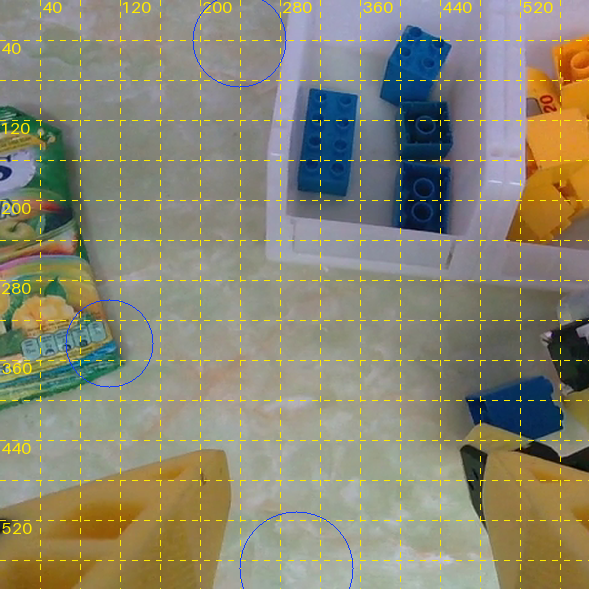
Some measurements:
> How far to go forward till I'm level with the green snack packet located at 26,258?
~17.0 centimeters.
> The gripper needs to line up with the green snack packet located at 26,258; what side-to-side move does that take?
Left: 18.5 centimeters.
